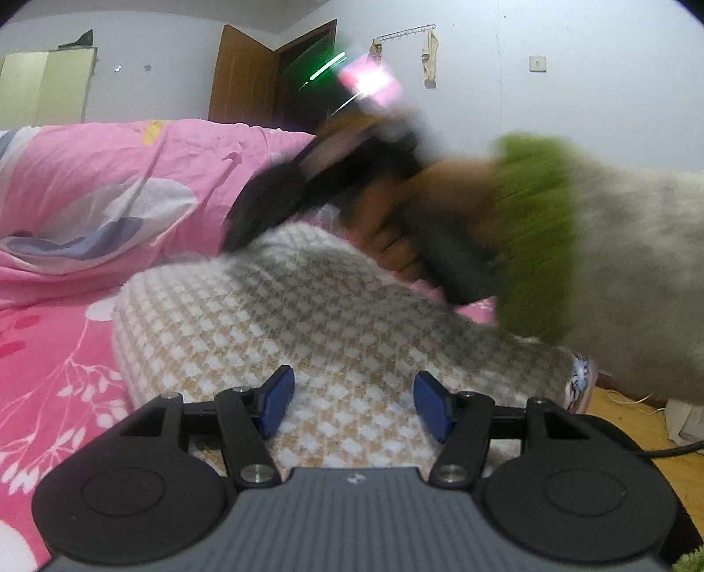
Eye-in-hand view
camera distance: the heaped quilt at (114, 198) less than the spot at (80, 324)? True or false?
False.
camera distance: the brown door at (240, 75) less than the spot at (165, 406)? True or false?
False.
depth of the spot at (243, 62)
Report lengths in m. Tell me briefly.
The depth of the spot at (243, 62) is 2.004 m.
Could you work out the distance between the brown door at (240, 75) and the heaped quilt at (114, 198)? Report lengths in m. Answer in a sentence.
The segment joining the brown door at (240, 75) and the heaped quilt at (114, 198) has a length of 2.392 m.
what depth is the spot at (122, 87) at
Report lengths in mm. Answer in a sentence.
From where the picture was taken, the spot at (122, 87) is about 1631 mm away.
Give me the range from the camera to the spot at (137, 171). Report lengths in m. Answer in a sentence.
Looking through the camera, the spot at (137, 171) is about 0.393 m away.
